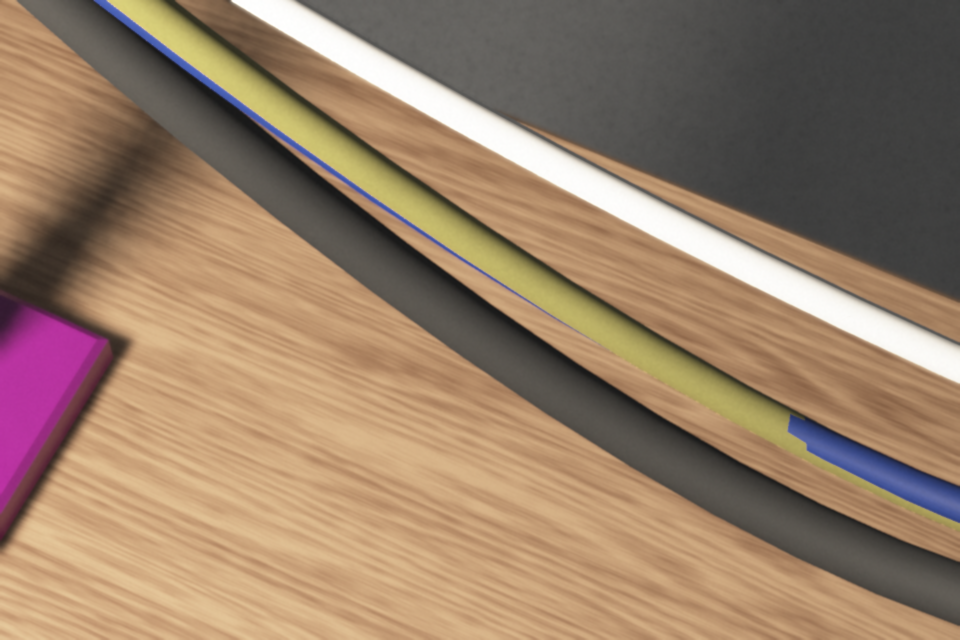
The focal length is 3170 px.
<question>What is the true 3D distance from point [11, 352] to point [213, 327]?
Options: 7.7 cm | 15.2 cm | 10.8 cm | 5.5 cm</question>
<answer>5.5 cm</answer>
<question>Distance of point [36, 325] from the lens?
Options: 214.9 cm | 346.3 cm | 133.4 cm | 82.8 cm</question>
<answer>82.8 cm</answer>
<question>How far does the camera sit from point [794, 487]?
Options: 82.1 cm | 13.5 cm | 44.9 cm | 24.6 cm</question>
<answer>82.1 cm</answer>
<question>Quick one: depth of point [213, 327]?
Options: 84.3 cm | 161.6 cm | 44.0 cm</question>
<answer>84.3 cm</answer>
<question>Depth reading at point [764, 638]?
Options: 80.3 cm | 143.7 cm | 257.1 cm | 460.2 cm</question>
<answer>80.3 cm</answer>
